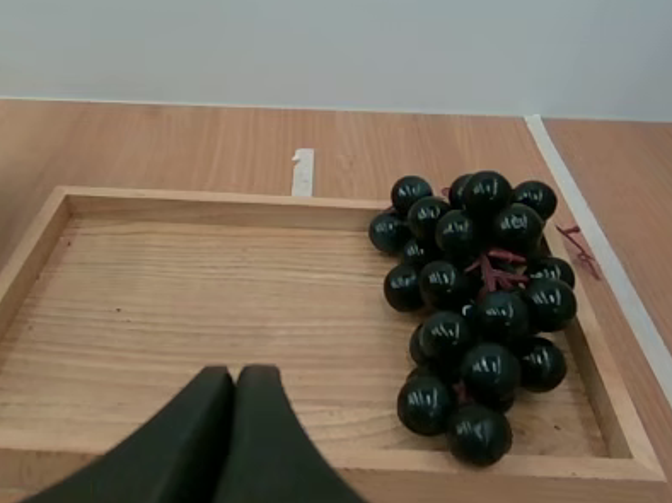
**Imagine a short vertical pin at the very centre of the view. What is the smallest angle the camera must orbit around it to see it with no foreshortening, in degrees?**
39 deg

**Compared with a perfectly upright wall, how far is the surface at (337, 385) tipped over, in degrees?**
90 deg

